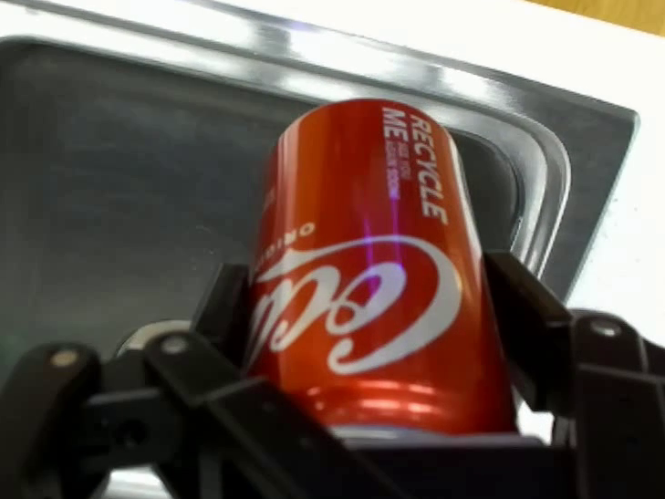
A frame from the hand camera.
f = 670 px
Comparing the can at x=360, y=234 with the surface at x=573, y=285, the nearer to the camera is the can at x=360, y=234.
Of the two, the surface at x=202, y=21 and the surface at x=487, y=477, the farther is the surface at x=202, y=21.
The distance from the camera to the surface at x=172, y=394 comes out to 107mm.
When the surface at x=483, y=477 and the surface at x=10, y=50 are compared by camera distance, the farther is the surface at x=10, y=50.
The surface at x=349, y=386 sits 122mm from the camera.
